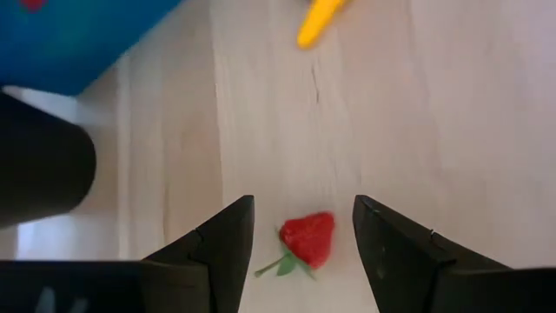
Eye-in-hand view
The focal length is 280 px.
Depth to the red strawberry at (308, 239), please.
16.8 centimeters.

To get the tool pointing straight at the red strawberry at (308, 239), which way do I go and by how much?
0.7 centimeters to the right / 4.7 centimeters down.

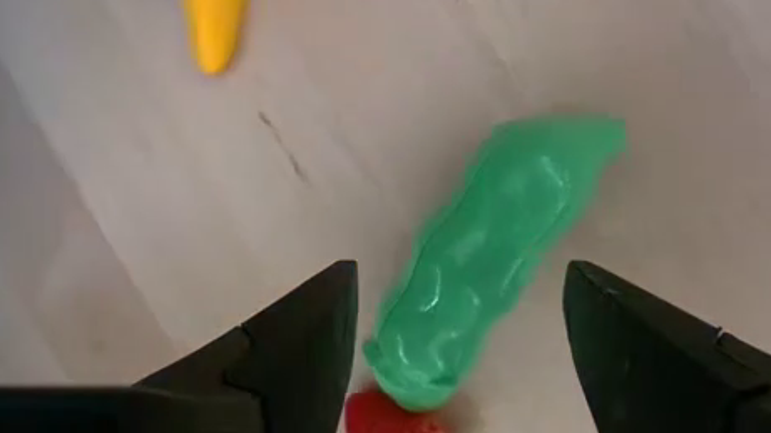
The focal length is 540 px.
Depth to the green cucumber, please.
11.8 centimeters.

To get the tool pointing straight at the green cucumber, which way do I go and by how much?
0.5 centimeters to the right / 0.0 centimeters up.

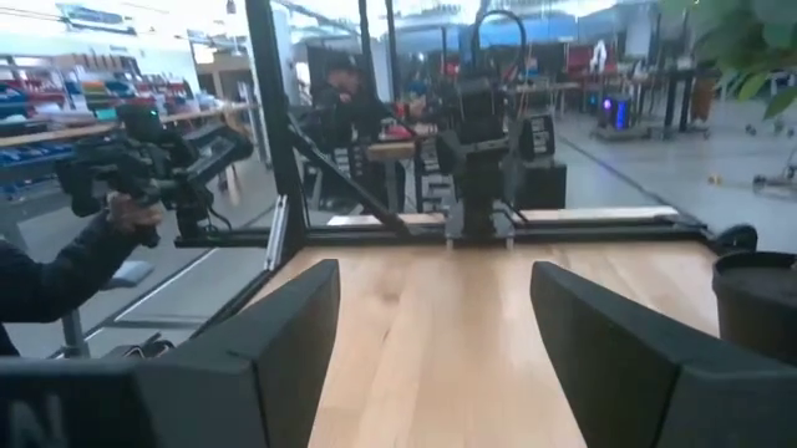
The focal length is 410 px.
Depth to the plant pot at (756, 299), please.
33.9 centimeters.

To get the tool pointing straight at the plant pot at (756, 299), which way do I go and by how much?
29.4 centimeters to the right / 12.5 centimeters down.

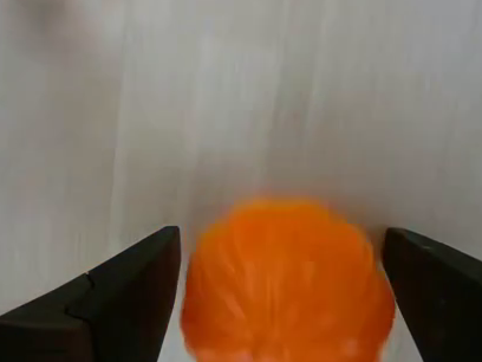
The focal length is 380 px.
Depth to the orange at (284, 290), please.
8.6 centimeters.

